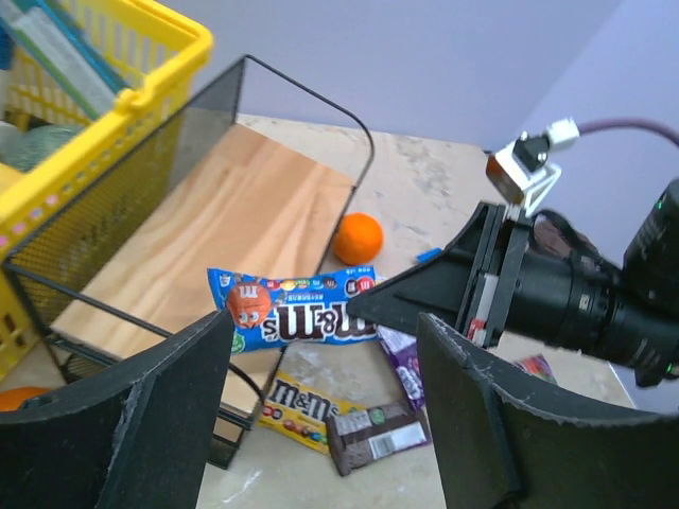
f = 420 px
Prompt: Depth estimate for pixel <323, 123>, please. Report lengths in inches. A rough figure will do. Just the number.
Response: 32

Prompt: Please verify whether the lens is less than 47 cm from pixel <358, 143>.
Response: Nope.

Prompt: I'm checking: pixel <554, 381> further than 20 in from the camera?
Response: Yep.

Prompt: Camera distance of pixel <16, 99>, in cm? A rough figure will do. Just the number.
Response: 51

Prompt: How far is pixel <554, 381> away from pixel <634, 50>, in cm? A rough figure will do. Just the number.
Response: 60

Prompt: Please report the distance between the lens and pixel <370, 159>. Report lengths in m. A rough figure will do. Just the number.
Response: 0.78

